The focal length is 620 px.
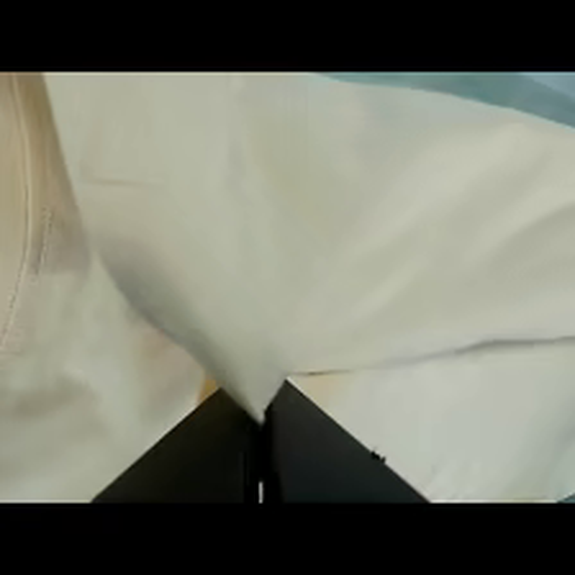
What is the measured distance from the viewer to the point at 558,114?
1.072ft

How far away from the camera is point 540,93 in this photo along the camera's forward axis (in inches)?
12.28

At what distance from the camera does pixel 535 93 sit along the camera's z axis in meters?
0.310
